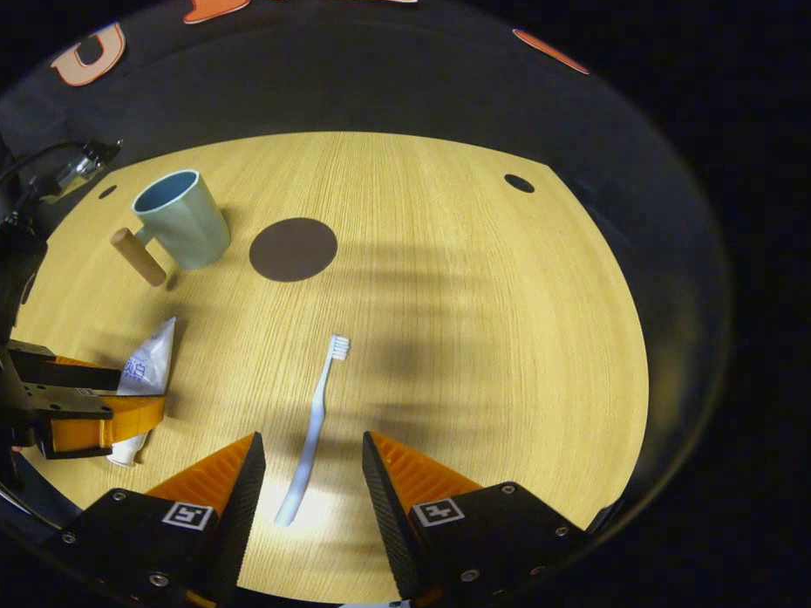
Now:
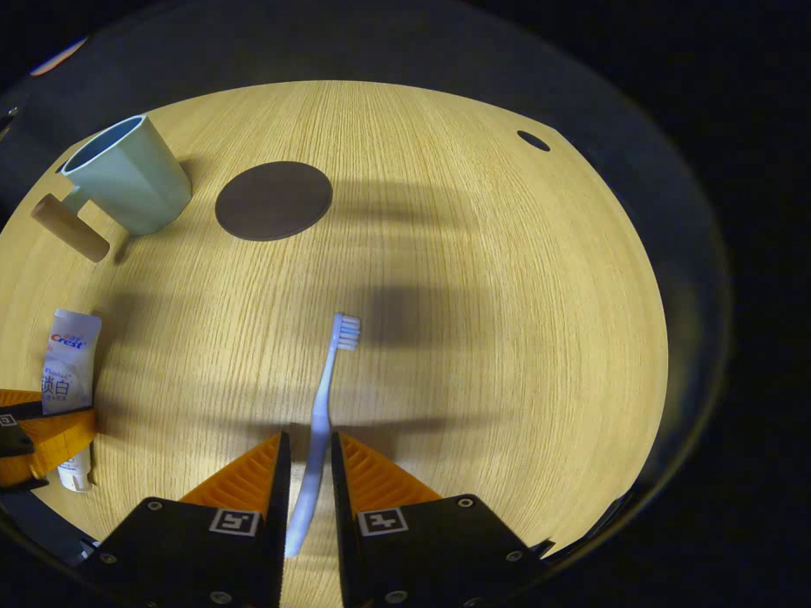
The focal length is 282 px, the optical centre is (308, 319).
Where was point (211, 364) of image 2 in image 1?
[242, 367]
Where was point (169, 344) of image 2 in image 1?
[210, 352]
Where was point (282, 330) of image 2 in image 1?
[294, 345]
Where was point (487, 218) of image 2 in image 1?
[457, 263]
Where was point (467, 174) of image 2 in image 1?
[447, 225]
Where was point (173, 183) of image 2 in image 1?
[217, 230]
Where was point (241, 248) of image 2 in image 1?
[268, 286]
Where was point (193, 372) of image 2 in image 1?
[227, 372]
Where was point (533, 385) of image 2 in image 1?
[489, 393]
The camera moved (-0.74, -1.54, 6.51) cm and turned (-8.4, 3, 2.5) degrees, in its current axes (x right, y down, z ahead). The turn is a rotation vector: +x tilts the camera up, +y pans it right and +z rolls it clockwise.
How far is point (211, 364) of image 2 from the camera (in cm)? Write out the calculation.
In image 1: (242, 367)
Lens distortion: too large to triangulate
Depth by eye ≈ 15.5 cm
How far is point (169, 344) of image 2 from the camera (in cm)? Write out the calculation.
In image 1: (210, 352)
Lens distortion: too large to triangulate
Depth by eye ≈ 16.0 cm
